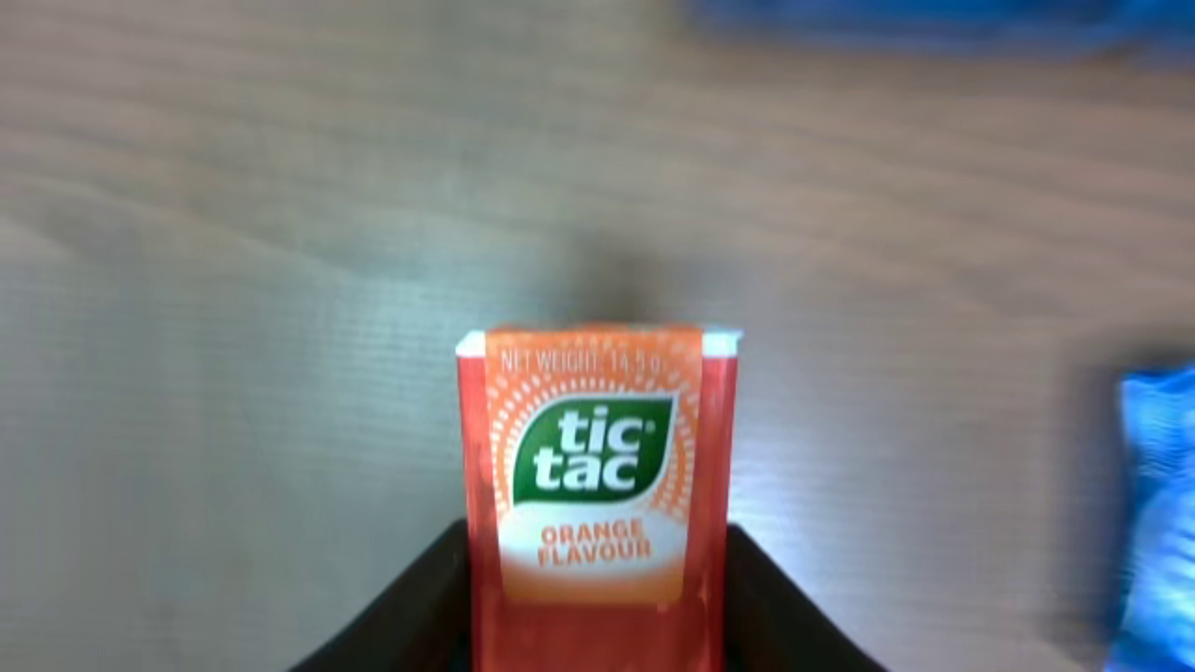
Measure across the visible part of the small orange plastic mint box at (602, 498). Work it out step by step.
True span ≈ 3.5 cm
Edge pixels: (467, 498), (727, 498)
Apparent span = 727 - 467 = 260 px
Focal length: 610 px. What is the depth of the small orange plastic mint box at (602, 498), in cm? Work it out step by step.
Distance from the camera = focal length * true span / apparent span = 610 * 3.5 / 260 = 8.2 cm
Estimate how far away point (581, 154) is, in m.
0.16
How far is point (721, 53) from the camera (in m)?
0.16
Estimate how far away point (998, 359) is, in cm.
16.2
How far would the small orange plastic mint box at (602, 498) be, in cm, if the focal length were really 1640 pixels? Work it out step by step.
Distance from the camera = focal length * true span / apparent span = 1640 * 3.5 / 260 = 22.1 cm
